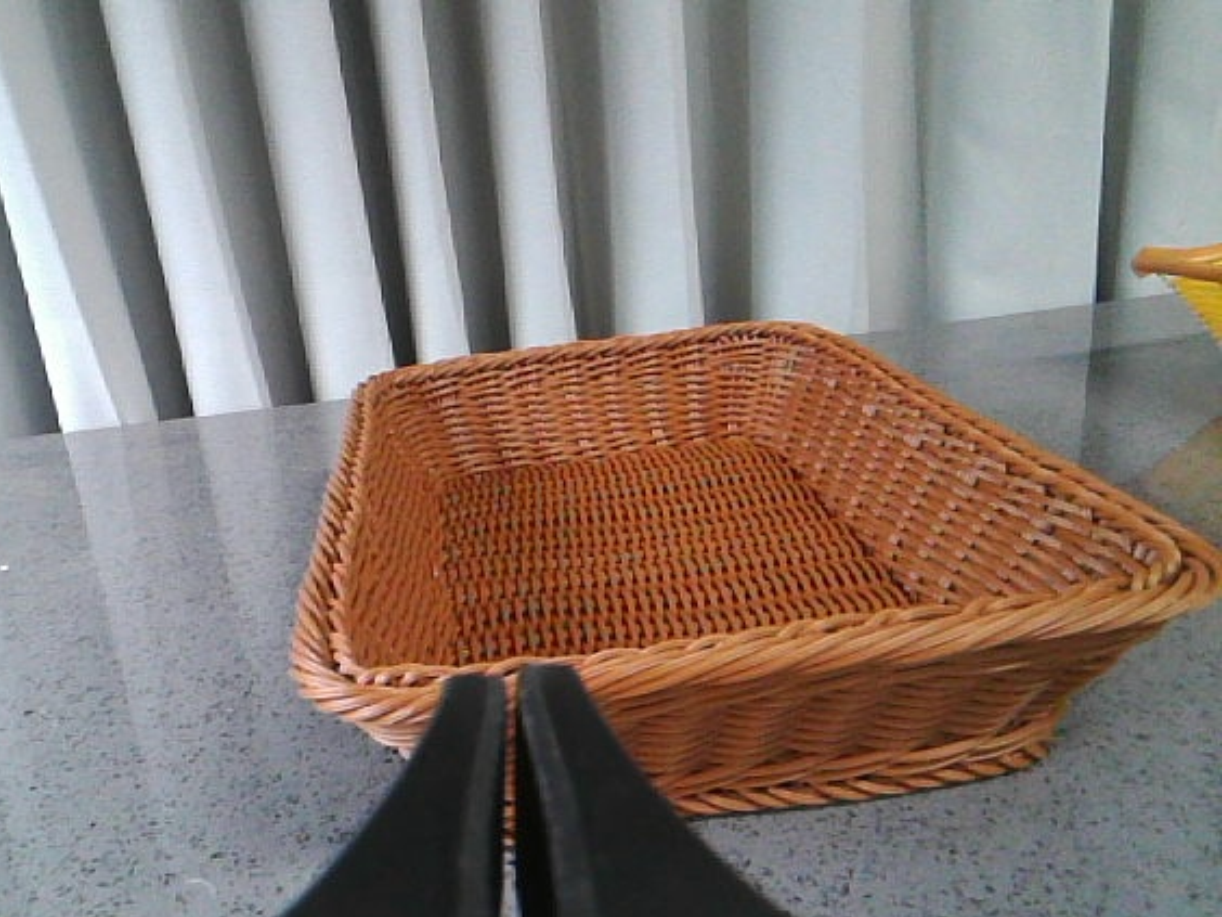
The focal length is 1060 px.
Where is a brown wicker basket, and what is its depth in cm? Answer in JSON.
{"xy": [703, 523], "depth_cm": 44.5}
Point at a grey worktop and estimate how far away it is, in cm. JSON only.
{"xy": [55, 694], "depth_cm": 38.8}
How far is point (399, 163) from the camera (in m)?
0.676
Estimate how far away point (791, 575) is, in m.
0.396
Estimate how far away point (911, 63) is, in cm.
70.1
